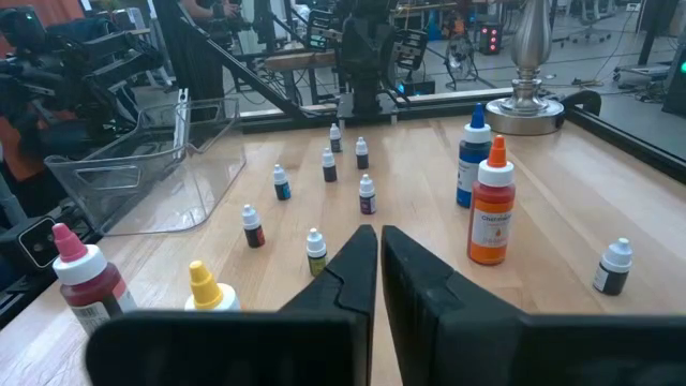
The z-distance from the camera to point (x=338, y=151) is 608 millimeters.
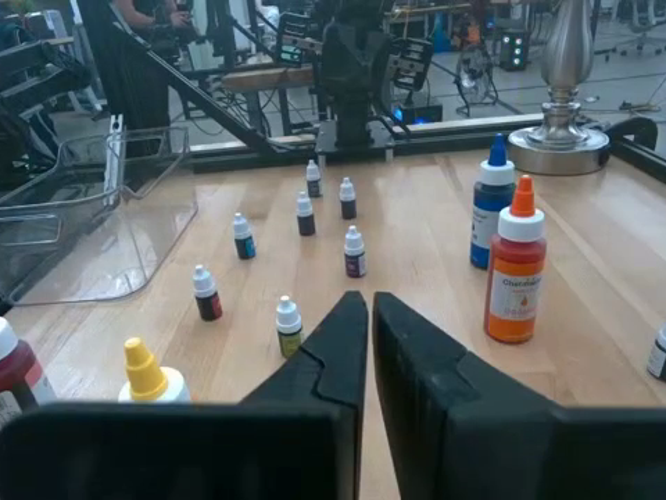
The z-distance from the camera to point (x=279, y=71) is 1854 millimeters.
